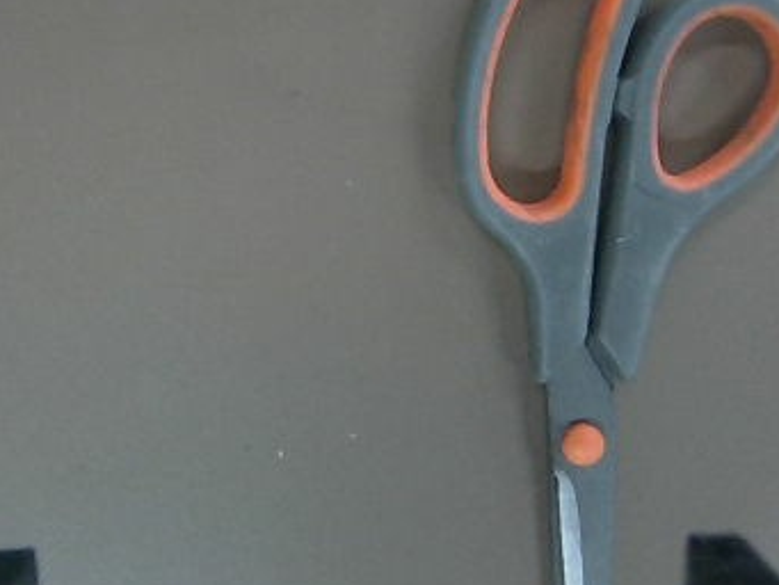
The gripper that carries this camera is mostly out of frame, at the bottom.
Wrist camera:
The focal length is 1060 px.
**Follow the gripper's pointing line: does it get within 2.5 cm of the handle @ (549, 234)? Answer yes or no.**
No.

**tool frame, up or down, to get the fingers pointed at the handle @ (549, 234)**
Up.

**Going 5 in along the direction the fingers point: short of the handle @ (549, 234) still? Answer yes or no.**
No.

